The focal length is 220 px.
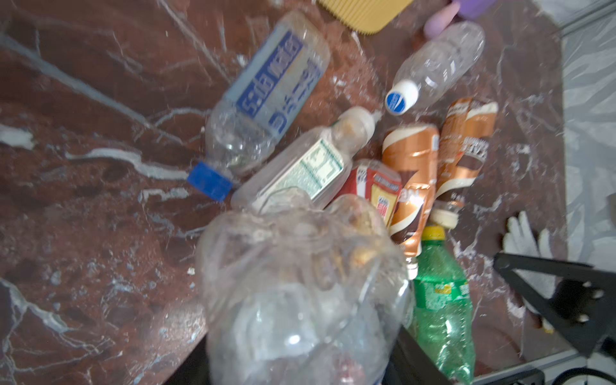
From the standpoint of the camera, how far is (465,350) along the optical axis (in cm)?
23.6

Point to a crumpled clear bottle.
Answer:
[300, 293]

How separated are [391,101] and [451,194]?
0.453 ft

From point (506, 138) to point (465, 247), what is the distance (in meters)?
0.229

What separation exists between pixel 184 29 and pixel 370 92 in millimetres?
215

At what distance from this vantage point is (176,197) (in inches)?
7.46

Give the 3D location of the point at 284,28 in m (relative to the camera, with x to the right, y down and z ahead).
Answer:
(-0.019, -0.126, 0.178)

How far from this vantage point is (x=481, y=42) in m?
0.284

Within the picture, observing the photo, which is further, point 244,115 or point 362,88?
point 362,88

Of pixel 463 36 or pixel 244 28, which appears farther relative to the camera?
pixel 463 36

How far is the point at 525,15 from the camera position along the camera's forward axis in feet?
1.543

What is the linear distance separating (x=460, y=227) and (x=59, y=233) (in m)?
0.463

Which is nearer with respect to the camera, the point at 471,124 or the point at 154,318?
the point at 154,318

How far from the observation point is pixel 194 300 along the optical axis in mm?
191

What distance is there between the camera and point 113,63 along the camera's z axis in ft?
0.582

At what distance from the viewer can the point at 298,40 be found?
0.590 ft

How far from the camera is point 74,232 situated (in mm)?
162

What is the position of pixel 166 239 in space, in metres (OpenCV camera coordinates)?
(-0.120, 0.038, 0.185)
